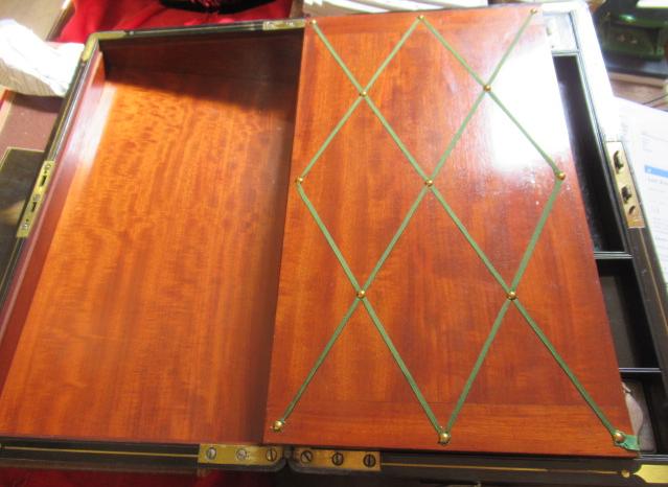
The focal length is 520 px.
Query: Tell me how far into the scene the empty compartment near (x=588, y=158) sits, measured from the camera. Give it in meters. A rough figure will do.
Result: 0.43
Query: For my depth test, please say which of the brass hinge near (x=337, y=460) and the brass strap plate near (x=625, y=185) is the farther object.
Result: brass strap plate
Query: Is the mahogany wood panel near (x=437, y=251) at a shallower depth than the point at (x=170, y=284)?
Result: yes
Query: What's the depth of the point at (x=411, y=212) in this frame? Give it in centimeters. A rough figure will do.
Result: 37
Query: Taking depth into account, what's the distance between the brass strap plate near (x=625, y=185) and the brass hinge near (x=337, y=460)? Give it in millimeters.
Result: 291
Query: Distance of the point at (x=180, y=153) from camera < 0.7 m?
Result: yes
